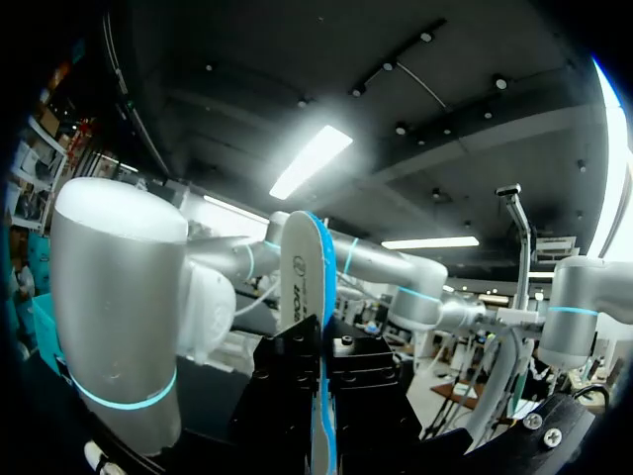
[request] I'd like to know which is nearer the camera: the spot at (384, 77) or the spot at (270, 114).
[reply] the spot at (384, 77)
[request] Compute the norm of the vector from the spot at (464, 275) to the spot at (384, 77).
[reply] 5.31 metres
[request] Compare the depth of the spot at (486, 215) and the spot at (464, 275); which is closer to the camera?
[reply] the spot at (486, 215)
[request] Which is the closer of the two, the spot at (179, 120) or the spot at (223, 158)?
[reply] the spot at (179, 120)
